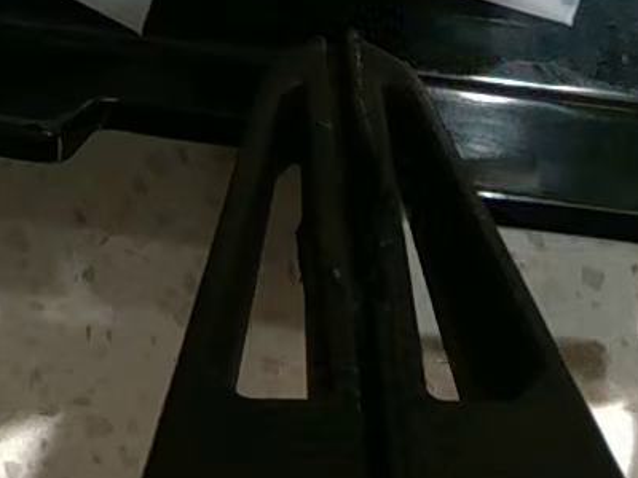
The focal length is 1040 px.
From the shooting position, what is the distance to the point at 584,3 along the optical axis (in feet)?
0.481

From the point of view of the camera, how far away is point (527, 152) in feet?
0.434

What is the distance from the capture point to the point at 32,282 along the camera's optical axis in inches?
6.96

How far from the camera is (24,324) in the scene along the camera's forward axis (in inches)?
7.07

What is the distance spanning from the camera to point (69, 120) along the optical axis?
11.8 cm

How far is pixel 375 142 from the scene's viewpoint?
0.110 meters

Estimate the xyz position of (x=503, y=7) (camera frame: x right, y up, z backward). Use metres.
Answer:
(0.026, 0.033, -0.147)

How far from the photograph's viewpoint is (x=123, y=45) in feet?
0.491

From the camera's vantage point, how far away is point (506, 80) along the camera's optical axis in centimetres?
15.2

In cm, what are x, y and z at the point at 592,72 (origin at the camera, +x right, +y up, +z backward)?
(3.9, 2.5, -15.1)

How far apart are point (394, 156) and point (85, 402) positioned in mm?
94

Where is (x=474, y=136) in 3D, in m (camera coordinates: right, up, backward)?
(0.020, 0.014, -0.137)

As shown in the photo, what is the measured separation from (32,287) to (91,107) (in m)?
0.062

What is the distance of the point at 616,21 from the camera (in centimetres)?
14.8

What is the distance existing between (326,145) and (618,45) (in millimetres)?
60
